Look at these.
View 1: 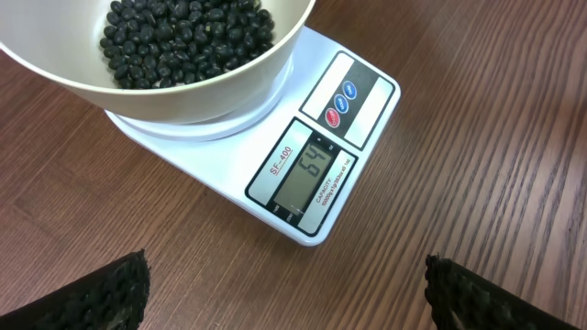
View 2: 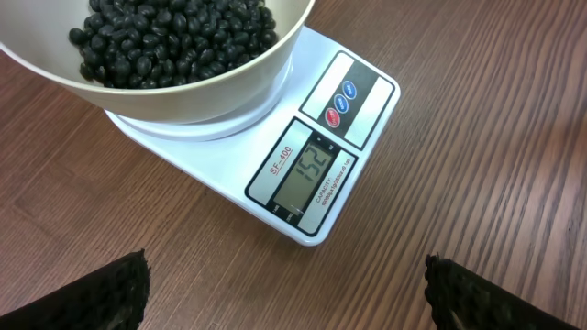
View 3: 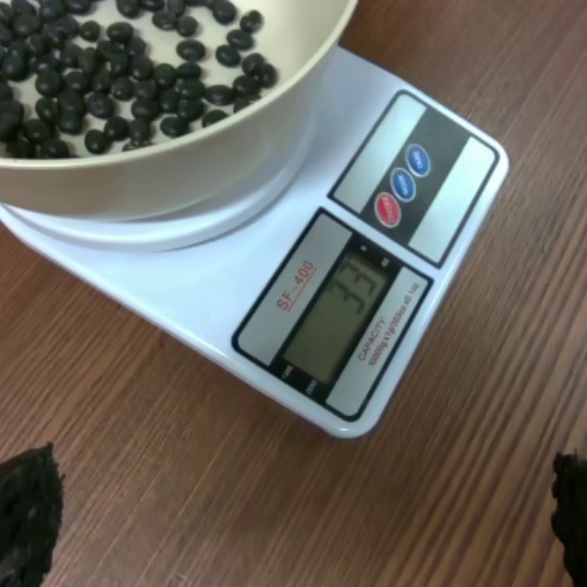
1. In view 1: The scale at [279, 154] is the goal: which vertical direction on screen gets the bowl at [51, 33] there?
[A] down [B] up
[A]
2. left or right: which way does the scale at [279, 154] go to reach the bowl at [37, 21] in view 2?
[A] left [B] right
[A]
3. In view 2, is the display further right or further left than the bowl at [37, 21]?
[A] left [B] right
[B]
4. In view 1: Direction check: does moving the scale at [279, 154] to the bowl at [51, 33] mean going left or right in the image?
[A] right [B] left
[B]
